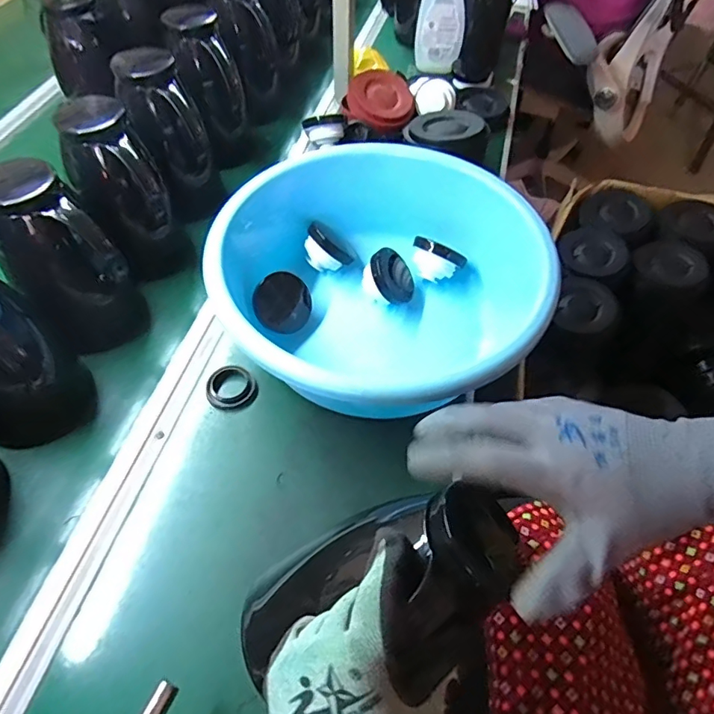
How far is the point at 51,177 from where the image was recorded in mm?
518

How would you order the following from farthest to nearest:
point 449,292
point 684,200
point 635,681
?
point 684,200, point 449,292, point 635,681

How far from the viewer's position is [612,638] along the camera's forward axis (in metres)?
0.394

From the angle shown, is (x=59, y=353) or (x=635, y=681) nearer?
(x=635, y=681)

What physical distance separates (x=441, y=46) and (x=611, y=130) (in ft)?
2.550

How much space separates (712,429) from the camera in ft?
0.967

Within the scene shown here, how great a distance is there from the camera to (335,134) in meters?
0.845

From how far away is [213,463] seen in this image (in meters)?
0.563

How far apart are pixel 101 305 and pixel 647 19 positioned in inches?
60.63

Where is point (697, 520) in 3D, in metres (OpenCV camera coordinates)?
(0.190, 0.091, 0.283)

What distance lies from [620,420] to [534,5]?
1382 millimetres

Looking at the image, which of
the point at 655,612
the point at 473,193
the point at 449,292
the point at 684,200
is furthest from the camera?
the point at 684,200

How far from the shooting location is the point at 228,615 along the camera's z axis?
0.481 m

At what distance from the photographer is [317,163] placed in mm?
644

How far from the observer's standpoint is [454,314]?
68.2cm

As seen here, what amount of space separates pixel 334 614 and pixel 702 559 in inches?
13.24

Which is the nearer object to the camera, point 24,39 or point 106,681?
point 106,681

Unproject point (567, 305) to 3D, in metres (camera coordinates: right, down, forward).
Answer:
(0.325, -0.079, 0.784)

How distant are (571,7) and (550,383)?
1126mm

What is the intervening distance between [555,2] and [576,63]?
0.528 feet

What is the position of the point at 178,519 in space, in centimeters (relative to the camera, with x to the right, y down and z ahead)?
(-18.6, 17.0, 52.9)

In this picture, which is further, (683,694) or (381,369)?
(381,369)

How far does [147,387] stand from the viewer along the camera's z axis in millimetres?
665
